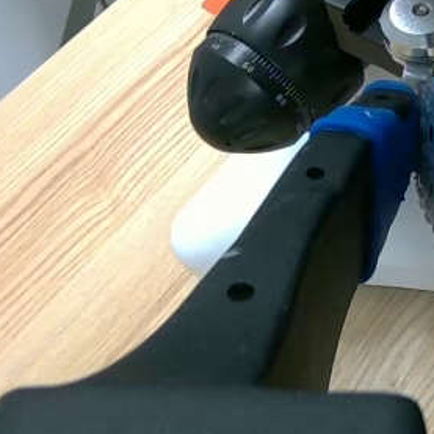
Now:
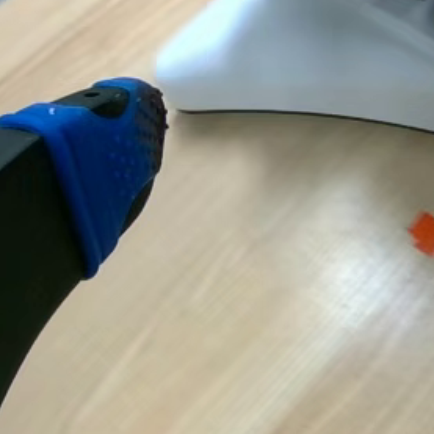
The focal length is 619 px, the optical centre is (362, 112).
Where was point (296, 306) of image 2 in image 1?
out of view
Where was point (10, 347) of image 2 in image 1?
on the gripper
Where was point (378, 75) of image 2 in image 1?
out of view
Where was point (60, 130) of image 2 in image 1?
on the gripper
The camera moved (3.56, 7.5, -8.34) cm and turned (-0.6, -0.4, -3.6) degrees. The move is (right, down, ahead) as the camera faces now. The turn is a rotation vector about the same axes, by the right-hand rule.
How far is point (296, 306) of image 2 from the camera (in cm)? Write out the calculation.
Same point in image 1: out of view, so can't triangulate
Depth ≈ 31.3 cm
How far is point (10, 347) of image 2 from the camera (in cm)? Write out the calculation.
Same point in image 1: it moves with the camera, so can't triangulate
Depth ≈ 7.9 cm
